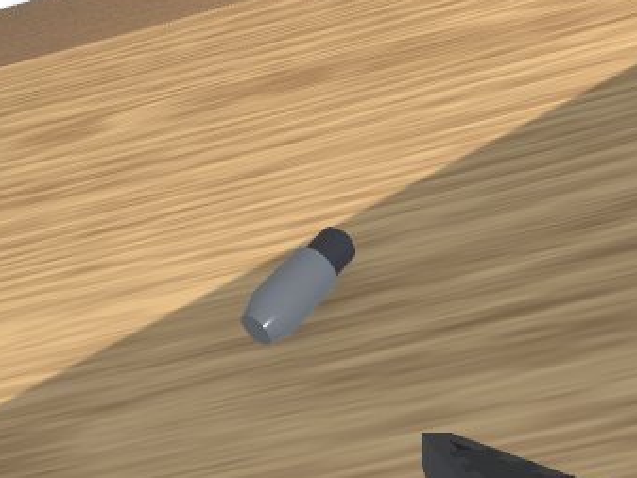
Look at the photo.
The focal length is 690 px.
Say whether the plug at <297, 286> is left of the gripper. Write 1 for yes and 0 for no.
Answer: 0
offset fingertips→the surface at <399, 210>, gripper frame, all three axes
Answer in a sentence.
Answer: The fingertips need to go 60 millimeters to the right, 20 millimeters up and 119 millimeters forward.
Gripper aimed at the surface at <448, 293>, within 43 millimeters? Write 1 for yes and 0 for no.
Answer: 0
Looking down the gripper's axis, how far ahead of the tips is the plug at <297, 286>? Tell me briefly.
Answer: About 78 millimeters, forward only.
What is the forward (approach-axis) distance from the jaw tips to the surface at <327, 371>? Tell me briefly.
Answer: About 65 millimeters along the axis.
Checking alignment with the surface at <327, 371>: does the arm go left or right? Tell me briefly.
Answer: Should be right.
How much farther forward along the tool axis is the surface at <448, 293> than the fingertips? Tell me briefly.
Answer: 80 millimeters.
